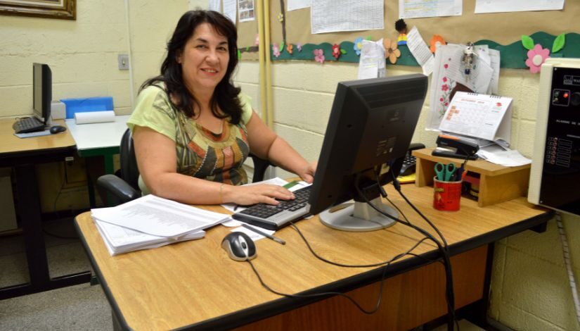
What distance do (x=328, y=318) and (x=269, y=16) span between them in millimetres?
1853

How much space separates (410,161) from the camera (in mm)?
1729

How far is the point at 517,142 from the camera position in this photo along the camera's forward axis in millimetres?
1542

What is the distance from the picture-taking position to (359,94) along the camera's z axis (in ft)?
3.41

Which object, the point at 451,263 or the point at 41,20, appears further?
the point at 41,20

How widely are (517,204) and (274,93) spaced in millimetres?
1659

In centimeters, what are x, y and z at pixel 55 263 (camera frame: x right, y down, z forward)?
(-139, 58, 282)

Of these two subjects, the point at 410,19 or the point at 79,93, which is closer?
the point at 410,19

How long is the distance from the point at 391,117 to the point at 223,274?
55cm

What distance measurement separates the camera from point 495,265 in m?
1.71

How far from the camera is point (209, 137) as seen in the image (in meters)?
1.79

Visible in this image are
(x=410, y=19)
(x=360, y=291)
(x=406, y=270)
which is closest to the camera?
(x=406, y=270)

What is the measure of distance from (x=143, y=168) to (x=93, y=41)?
2.23 metres

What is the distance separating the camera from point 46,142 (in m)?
2.52

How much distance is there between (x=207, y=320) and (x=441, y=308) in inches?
42.3

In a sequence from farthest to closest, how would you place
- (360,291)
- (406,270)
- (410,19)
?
1. (410,19)
2. (360,291)
3. (406,270)

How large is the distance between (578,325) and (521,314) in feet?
0.64

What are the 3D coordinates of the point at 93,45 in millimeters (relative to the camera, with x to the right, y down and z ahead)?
(-1420, -864, 3426)

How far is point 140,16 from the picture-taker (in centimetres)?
356

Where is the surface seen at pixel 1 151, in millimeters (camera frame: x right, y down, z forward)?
(-1391, -66, 2293)

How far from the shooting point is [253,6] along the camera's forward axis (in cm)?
282

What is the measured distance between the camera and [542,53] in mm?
1408

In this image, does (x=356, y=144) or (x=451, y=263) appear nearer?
(x=356, y=144)
